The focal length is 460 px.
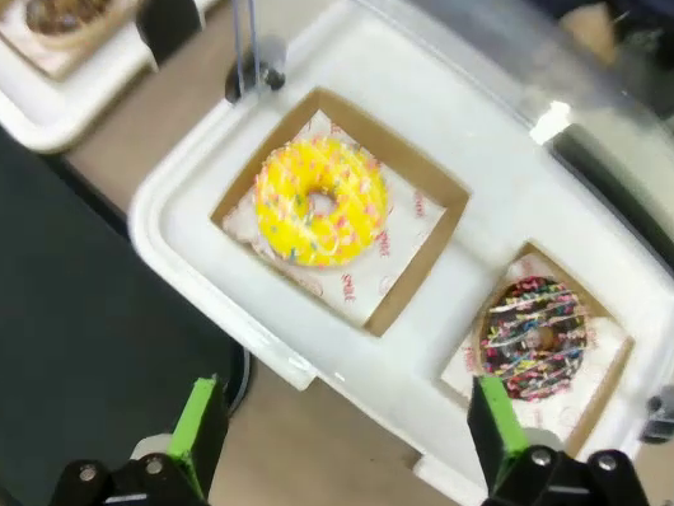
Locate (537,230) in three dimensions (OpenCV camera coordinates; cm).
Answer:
(15.2, -1.7, 33.0)

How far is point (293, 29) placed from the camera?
1.185ft

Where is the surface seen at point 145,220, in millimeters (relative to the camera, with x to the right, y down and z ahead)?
(-142, -24, 324)

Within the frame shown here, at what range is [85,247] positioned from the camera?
0.338 metres

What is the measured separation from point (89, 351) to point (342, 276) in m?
0.207

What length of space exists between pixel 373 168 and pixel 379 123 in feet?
0.108

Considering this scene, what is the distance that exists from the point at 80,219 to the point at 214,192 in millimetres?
121

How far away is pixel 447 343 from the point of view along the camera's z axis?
1.025ft

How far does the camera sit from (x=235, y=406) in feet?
1.029

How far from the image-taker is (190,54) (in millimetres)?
372

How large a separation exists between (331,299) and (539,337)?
15.0 centimetres

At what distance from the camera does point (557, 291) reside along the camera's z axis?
1.013 ft

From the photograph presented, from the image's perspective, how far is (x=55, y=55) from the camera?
364 millimetres

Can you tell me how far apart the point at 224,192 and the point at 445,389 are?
211 millimetres

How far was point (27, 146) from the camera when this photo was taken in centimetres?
35.6

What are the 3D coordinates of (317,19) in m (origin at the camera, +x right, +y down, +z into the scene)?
(-0.016, -0.201, 0.366)

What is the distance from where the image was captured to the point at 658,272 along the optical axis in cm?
31.9

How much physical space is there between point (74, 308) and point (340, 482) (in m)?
0.246
